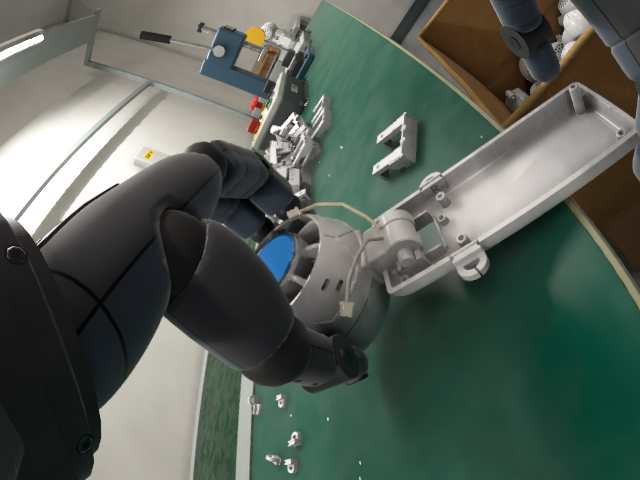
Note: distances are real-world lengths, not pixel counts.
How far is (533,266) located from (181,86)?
218.1 centimetres

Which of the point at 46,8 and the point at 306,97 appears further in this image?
the point at 46,8

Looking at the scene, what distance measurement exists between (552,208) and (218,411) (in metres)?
0.545

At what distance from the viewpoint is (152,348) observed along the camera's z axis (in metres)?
0.763

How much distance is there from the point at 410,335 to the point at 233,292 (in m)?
0.110

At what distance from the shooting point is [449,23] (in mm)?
516

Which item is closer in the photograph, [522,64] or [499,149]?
[499,149]

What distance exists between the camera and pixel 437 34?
21.14 inches

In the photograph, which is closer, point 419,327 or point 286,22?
point 419,327

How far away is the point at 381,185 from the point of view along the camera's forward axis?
23.2 cm

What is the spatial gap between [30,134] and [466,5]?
61.63 inches

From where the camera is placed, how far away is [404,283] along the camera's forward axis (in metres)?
0.120

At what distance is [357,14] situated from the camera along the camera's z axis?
2.062m

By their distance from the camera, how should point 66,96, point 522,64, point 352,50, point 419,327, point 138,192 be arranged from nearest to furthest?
point 138,192
point 419,327
point 352,50
point 522,64
point 66,96

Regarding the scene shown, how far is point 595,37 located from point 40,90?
2027 millimetres

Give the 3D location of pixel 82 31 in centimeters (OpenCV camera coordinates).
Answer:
(-121.3, -106.5, 114.7)

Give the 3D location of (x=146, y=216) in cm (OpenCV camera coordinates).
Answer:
(-3.6, -0.5, 6.2)

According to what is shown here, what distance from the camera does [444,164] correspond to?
0.563 feet

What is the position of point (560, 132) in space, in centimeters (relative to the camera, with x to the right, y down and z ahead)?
(10.0, -4.5, 10.8)

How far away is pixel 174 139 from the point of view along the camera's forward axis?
1410 millimetres

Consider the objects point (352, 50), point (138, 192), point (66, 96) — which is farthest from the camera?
point (66, 96)

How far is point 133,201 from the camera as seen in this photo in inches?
2.48

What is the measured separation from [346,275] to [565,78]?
32.1 centimetres
